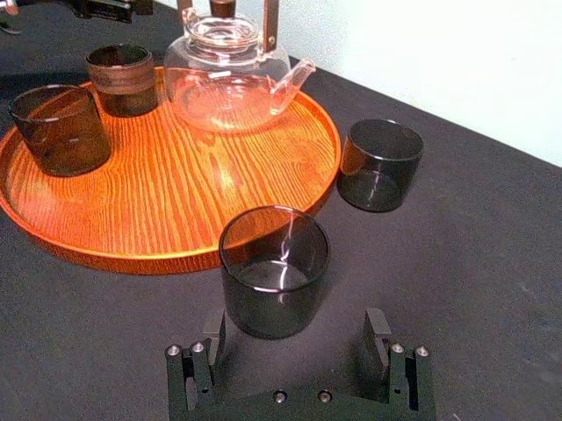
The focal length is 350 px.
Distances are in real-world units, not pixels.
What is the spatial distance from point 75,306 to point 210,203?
12.8 cm

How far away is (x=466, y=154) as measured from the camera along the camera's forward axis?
0.389m

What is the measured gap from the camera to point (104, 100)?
0.387 metres

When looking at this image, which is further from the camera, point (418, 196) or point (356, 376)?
point (418, 196)

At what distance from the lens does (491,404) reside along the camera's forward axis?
0.199 meters

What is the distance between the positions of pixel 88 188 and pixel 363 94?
37.0 centimetres

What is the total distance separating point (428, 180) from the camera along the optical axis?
0.350 metres

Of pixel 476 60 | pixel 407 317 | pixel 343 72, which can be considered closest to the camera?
pixel 407 317

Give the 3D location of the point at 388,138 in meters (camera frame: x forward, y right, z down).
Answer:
(0.324, 0.099, -0.073)

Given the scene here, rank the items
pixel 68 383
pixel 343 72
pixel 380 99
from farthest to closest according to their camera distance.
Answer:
pixel 343 72 → pixel 380 99 → pixel 68 383

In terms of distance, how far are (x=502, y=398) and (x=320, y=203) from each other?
184 millimetres

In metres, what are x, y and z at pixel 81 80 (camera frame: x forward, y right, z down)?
(0.475, -0.280, -0.188)

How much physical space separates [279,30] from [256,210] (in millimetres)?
475

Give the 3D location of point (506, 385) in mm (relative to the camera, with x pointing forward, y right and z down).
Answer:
(208, 135, 103)

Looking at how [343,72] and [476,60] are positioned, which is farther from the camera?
[343,72]

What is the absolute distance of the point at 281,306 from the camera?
0.624 ft

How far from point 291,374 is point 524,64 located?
398 mm

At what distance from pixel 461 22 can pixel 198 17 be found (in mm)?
293

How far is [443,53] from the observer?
0.419 meters

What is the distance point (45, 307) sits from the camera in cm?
22.9

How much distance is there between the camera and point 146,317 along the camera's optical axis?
0.228m

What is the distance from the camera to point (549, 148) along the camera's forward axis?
392 millimetres

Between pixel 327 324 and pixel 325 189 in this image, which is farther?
pixel 325 189
